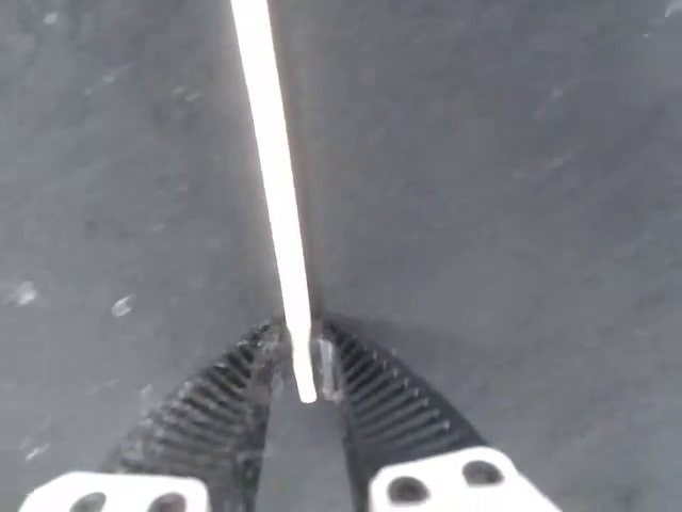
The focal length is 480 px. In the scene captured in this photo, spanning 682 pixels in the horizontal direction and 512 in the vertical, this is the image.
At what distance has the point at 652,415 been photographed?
0.139 m

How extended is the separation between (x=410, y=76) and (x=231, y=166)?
4.2cm

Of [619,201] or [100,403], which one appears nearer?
[619,201]

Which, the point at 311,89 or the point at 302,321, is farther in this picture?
the point at 302,321

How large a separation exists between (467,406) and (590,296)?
45mm

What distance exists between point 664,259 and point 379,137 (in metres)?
0.075

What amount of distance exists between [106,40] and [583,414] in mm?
152

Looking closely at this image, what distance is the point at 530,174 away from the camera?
10.6 cm

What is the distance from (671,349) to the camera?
0.421 feet

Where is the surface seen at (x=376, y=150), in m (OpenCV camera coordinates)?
(0.009, -0.021, 0.103)

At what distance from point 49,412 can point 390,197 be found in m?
0.113

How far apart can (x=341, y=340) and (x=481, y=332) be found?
38mm

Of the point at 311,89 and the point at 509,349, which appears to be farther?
the point at 509,349

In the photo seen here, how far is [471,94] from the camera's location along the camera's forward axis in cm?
9.8

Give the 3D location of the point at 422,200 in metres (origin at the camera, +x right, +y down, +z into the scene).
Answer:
(0.020, -0.011, 0.108)

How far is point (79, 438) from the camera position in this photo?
14.2 centimetres

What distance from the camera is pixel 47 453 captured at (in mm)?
145

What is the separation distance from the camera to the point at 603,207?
109 millimetres

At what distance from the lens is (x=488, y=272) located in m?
0.117

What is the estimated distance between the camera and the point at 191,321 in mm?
124

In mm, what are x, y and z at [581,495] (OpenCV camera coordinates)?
(79, 79, 155)
